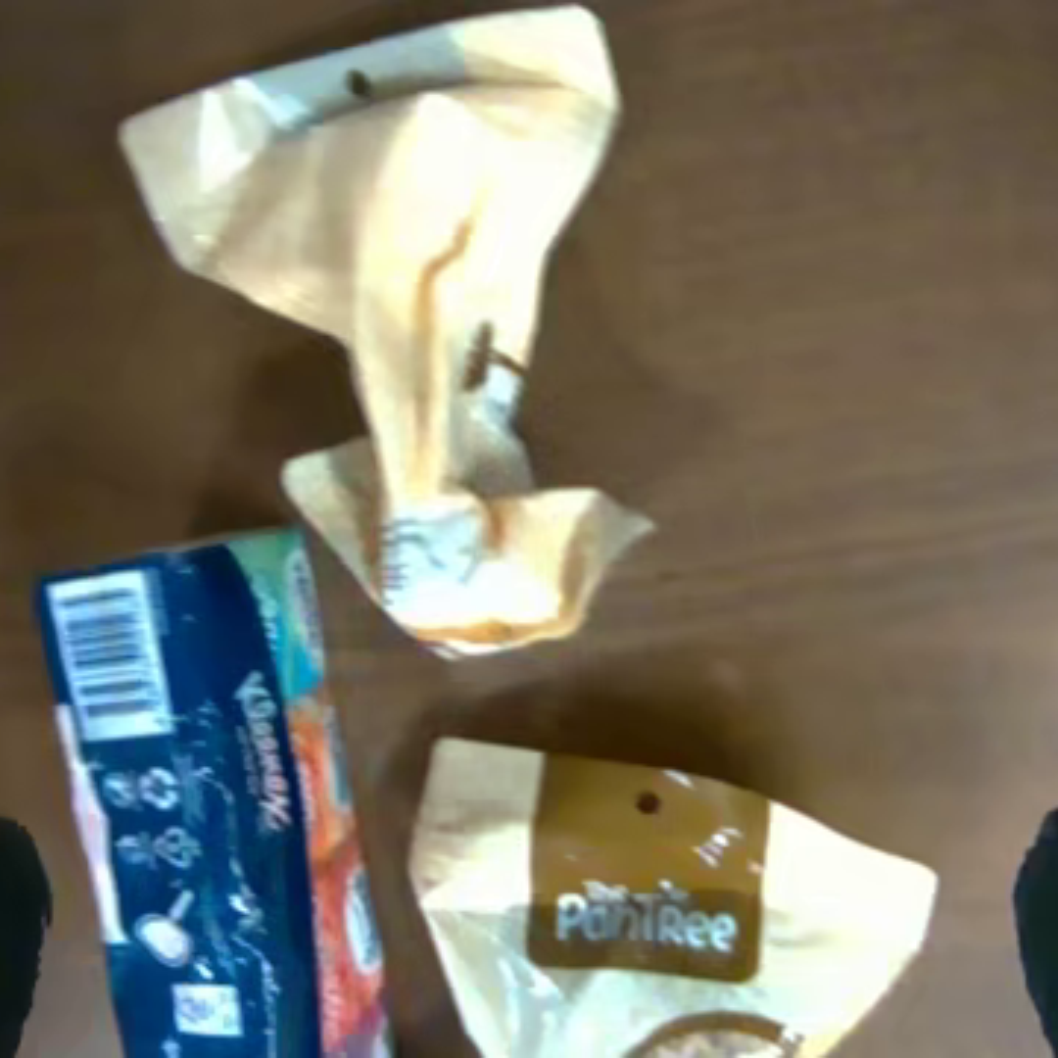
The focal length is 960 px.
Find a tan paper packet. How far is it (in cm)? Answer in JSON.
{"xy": [665, 924], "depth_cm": 27.8}
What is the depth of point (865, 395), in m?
0.290
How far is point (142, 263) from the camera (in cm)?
33.5
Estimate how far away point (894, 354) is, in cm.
28.7
